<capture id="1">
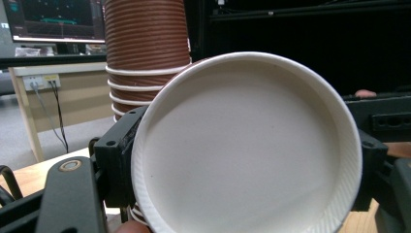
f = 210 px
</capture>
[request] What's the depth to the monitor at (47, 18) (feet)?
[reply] 4.7 ft
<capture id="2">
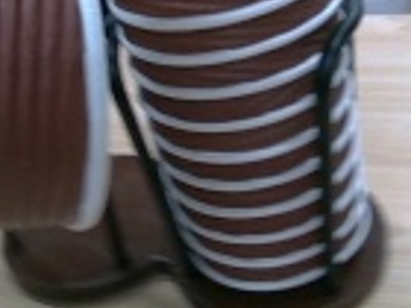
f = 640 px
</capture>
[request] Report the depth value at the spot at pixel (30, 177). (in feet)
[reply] 0.4 ft
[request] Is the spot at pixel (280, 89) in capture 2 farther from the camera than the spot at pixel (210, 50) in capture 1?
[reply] no
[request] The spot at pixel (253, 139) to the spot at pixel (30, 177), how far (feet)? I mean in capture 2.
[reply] 0.4 ft
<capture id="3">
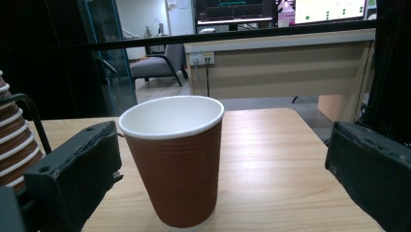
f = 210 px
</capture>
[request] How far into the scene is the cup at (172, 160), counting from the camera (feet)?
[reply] 0.5 ft
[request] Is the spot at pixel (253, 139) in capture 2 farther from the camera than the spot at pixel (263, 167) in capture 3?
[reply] no
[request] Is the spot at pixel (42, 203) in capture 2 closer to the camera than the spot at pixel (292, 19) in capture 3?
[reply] yes
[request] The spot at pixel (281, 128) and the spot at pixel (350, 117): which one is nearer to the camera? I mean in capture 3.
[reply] the spot at pixel (281, 128)
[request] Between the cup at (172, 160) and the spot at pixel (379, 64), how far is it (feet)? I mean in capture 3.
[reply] 4.3 ft
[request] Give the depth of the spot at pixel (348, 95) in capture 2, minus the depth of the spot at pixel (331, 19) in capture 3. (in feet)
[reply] -4.4 ft
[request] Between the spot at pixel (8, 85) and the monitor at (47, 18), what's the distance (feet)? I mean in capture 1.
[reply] 6.3 ft
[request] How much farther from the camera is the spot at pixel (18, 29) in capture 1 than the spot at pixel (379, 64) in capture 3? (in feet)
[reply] 0.9 ft
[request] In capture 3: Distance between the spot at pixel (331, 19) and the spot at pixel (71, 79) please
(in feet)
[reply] 6.2 ft
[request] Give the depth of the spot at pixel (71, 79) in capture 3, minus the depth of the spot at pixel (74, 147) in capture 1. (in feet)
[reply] -1.2 ft
